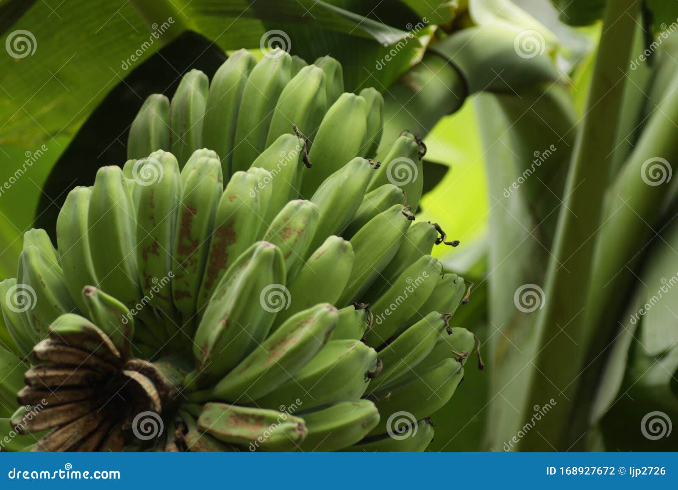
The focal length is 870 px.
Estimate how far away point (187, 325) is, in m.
0.62
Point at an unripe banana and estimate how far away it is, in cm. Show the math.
Position in the image: (158, 229)
Opposite edges: (158, 152), (170, 335)
Size in pixels = √((170 - 158)² + (335 - 152)²) = 183 px
True size ≈ 12.9 cm
Depth = focal length × true size / size in pixels = 870 × 12.9 / 183 = 61.3 cm
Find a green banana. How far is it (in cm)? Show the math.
Position in the image: (195, 232)
Opposite edges: (187, 333), (206, 156)
Size in pixels = √((206 - 187)² + (333 - 156)²) = 178 px
True size ≈ 12.3 cm
Depth = focal length × true size / size in pixels = 870 × 12.3 / 178 = 60.1 cm
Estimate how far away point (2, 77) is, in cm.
83.8
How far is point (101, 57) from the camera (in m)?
0.85
